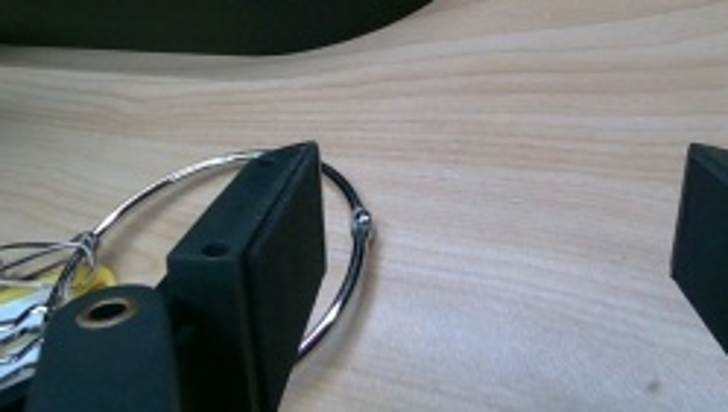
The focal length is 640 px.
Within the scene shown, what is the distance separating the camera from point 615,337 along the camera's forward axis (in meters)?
0.13

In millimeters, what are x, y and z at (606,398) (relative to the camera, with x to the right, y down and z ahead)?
(48, 38, 122)

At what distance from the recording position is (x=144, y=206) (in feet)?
0.68

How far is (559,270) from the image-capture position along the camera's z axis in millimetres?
145

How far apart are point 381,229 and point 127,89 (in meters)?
0.14

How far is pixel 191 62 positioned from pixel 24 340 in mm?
126

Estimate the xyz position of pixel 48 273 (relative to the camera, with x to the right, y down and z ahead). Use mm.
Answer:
(-89, 19, 195)

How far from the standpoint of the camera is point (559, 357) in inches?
5.16

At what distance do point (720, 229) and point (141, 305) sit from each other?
0.07 m

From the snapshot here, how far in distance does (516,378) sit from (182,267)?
83 mm

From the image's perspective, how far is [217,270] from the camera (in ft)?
0.23

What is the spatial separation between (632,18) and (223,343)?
177mm

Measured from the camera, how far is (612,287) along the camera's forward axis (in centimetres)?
13.7

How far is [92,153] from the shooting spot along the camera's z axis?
236 mm

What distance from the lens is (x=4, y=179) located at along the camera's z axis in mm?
241

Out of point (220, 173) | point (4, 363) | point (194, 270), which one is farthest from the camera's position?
point (220, 173)

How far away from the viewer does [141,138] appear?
0.765 ft

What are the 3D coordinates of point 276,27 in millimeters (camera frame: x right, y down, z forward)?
(-31, -65, 234)

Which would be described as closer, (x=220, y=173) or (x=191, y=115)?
(x=220, y=173)

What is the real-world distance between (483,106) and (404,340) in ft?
0.26

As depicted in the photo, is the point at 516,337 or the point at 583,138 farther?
the point at 583,138

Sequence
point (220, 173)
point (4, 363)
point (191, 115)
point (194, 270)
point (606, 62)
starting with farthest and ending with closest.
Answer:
1. point (191, 115)
2. point (220, 173)
3. point (606, 62)
4. point (4, 363)
5. point (194, 270)

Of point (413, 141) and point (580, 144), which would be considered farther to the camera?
point (413, 141)
